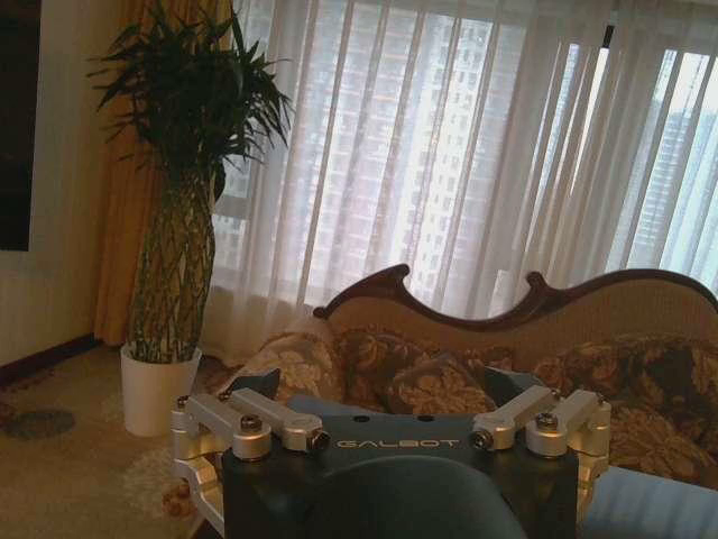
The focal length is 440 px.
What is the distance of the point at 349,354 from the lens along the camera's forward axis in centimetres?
166.4

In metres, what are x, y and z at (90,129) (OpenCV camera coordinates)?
(-1.398, -0.750, 2.272)

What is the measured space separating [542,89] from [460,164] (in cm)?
57.0

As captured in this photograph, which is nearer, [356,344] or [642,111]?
[356,344]

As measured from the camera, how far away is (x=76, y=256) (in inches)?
93.50

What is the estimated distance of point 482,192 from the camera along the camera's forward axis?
94.88 inches

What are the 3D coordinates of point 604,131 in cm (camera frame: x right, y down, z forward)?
(130.1, -75.9, 233.7)

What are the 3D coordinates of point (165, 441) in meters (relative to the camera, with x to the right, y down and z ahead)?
(-0.754, 0.649, 1.701)

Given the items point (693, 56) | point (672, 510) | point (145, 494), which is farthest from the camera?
point (693, 56)

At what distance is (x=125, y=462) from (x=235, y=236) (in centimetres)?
133.0

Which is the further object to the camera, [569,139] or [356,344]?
[569,139]

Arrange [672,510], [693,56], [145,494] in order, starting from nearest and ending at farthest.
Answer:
[672,510] → [145,494] → [693,56]

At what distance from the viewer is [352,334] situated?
1.709 m

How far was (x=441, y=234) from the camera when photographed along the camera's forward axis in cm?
246.0

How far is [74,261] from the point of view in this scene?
236.3 centimetres

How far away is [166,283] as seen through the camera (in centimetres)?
178.6

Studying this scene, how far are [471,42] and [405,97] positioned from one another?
0.440m

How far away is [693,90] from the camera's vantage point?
89.32 inches

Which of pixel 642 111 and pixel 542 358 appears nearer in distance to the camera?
pixel 542 358

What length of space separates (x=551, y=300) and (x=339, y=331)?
90.7 cm

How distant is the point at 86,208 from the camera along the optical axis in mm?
2373

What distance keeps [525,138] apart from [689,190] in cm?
91.0

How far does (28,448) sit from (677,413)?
2.376m
